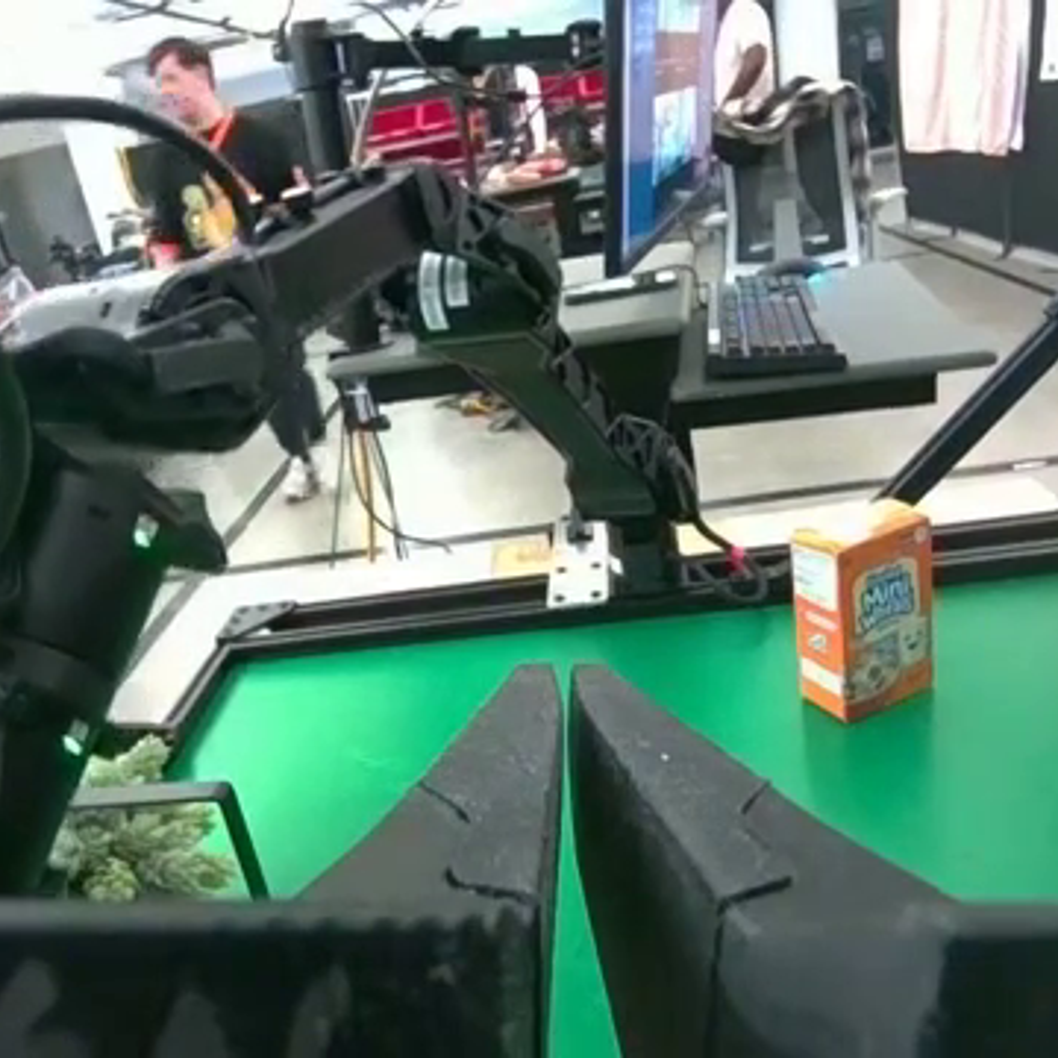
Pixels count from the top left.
> The orange box — how wide is it in reality in centimetres?
8.2 centimetres
> Estimate depth: the orange box. I need it in centimetres.
56.6 centimetres
> What is the maximum extent of the orange box in centimetres?
13.2 centimetres
